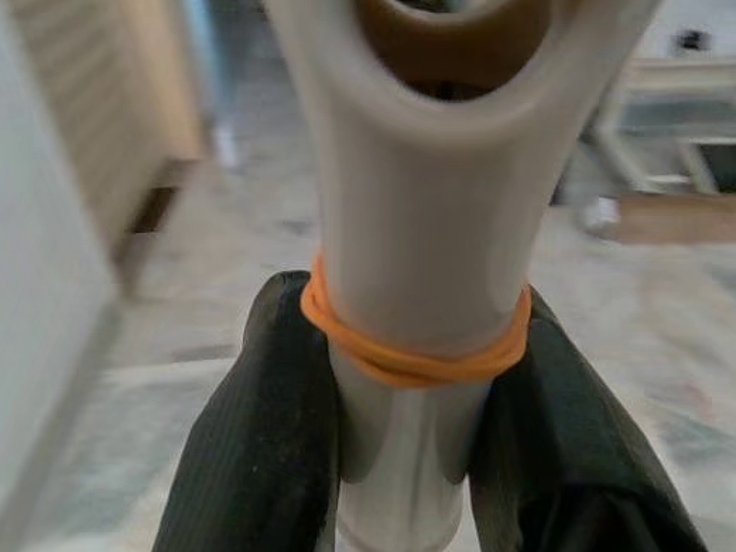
(1) Can you estimate how far the broom handle at <428, 204> is from pixel <384, 356>?
Solution: 2.6 centimetres.
(2) Find the distance between the broom handle at <428, 204> and the camera.
Solution: 7.9 centimetres.
(3) Is pixel <704, 463> located more distant from the camera compared to pixel <358, 458>? Yes or no?
Solution: Yes.
